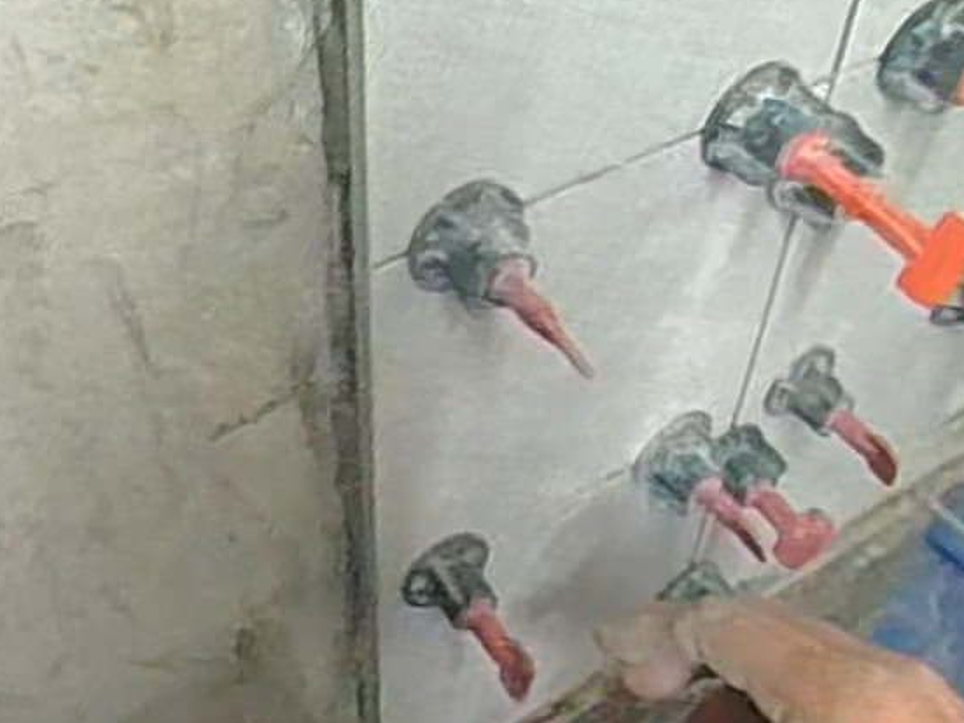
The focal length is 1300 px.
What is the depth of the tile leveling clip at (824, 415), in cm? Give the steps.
Endpoints: (769, 386), (898, 468)
Actual size: about 5.4 cm
Size in the image = sqrt((898 - 769)^2 + (468 - 386)^2) = 153 px
Depth = focal length * actual size / size in the image = 1300 * 5.4 / 153 = 45.9 cm
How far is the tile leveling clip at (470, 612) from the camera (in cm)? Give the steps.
Endpoints: (409, 564), (534, 679)
Actual size: about 5.4 cm
Size in the image = sqrt((534 - 409)^2 + (679 - 564)^2) = 170 px
Depth = focal length * actual size / size in the image = 1300 * 5.4 / 170 = 41.3 cm
